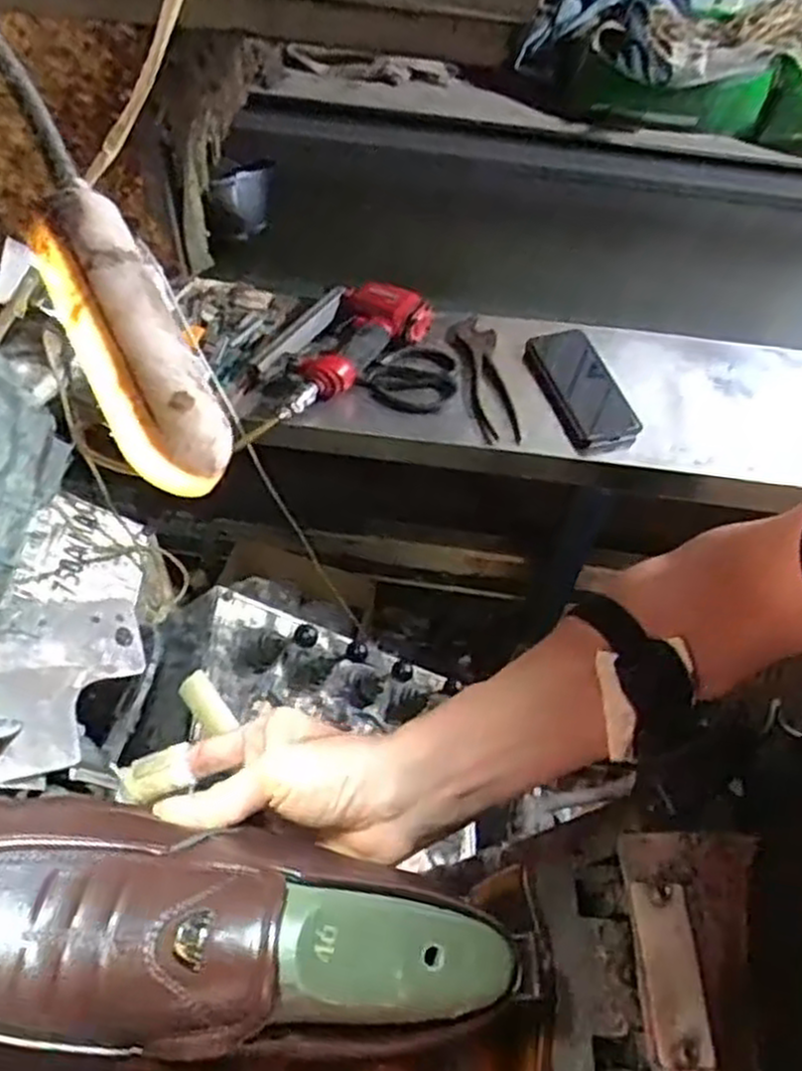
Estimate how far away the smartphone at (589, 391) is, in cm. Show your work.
Edges: (546, 334), (616, 449)
True size parallel to the image plane ≈ 16.6 cm
Size in the image = √((616 − 546)² + (449 − 334)²) = 135 px
Focal length ≈ 800 px
Depth = focal length × true size / size in the image = 800 × 16.6 / 135 = 98.4 cm
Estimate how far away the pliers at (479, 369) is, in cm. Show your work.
Edges: (471, 316), (516, 444)
True size parallel to the image plane ≈ 17.1 cm
Size in the image = √((516 − 471)² + (444 − 316)²) = 136 px
Depth = focal length × true size / size in the image = 800 × 17.1 / 136 = 100.6 cm
